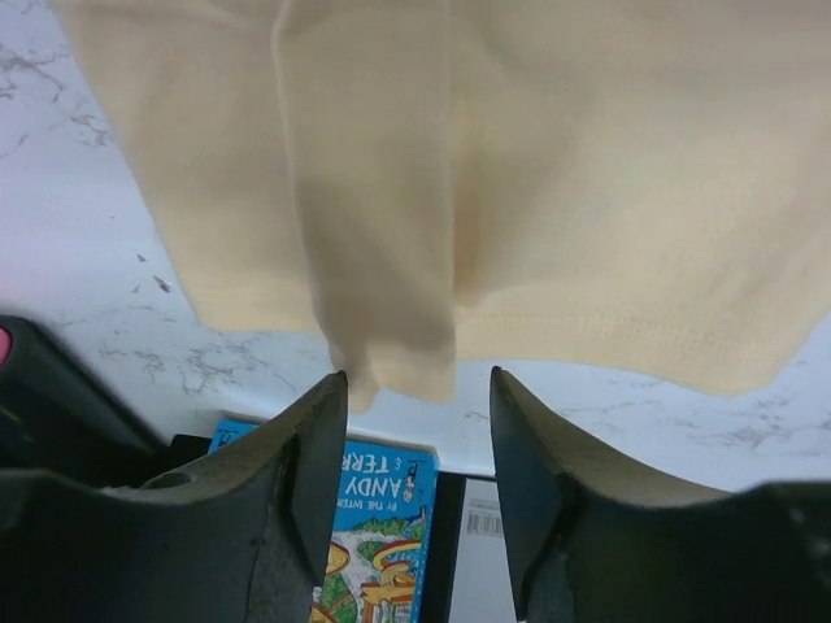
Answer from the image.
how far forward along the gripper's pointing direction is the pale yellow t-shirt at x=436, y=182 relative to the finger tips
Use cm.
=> Still 3.8cm.
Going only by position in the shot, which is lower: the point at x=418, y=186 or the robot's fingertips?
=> The robot's fingertips are lower in the shot.
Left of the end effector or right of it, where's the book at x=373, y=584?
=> left
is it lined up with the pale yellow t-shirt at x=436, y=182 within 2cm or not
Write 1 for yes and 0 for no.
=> 0
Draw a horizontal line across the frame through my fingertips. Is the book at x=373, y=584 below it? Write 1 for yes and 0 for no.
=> 1.
